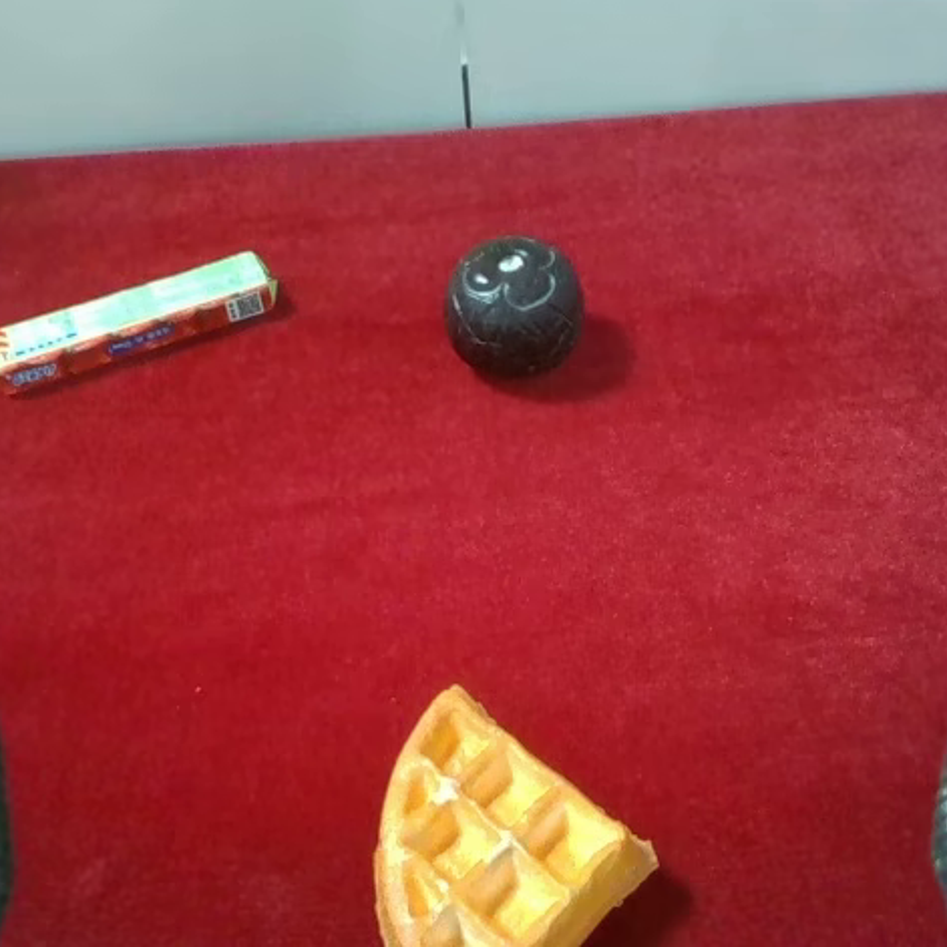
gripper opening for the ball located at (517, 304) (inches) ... 2.3
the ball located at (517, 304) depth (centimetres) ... 49.5
